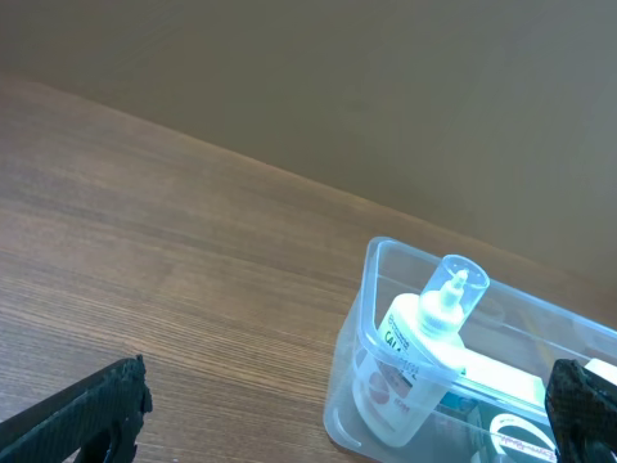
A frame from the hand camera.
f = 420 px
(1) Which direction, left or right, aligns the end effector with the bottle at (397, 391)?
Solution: Right
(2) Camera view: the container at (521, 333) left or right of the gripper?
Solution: Right
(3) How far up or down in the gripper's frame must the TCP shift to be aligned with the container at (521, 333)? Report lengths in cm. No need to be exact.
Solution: 17cm down
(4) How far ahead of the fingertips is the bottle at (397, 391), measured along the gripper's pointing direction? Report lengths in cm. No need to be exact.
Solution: 10cm
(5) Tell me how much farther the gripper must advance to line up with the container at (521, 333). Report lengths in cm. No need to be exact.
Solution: 22cm
